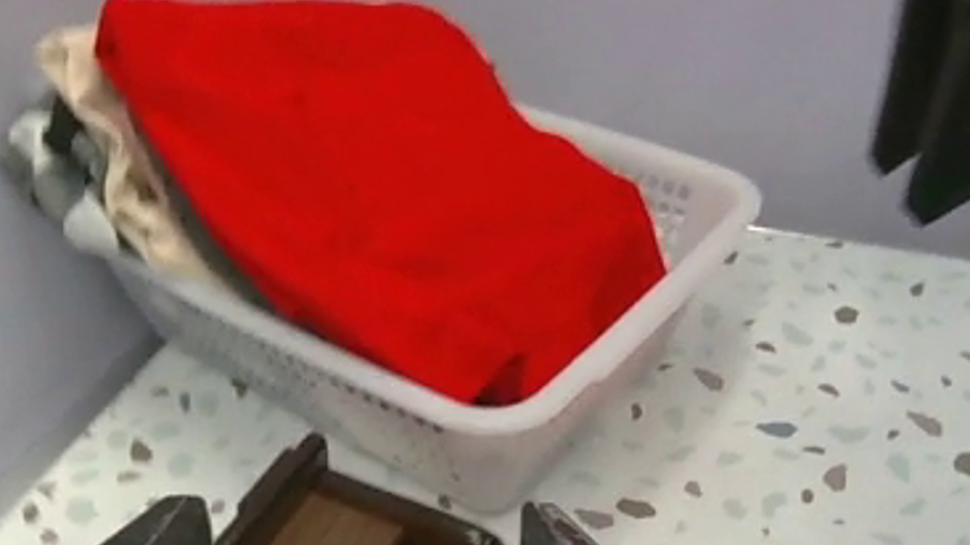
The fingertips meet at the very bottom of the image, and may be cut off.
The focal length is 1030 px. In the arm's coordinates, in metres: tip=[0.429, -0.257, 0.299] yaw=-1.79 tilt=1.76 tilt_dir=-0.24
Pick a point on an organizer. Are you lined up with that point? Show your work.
Organizer: pixel (482, 456)
Spot straight below the gripper: below the image
Offset right in the image ≈ 0.019 m
Offset up in the image ≈ 0.248 m
Image right, in the arm's axes = (cos(yaw), sin(yaw)) = (cos(-1.79), sin(-1.79)) = (-0.217, -0.976)
Image up, in the arm's axes = (-sin(yaw), cos(yaw)) = (0.976, -0.217)
Move = offset right * image right + offset up * image up = 0.019 * (-0.217, -0.976) + 0.248 * (0.976, -0.217) = (0.238, -0.072) m
Goal = tip + move = (0.429, -0.257) + (0.238, -0.072) = (0.667, -0.329) m
Distance to move = sqrt(0.238^2 + (-0.072)^2) = 0.249 m
Lined up (within 0.02 m)? 0.249 >= 0.02, so no
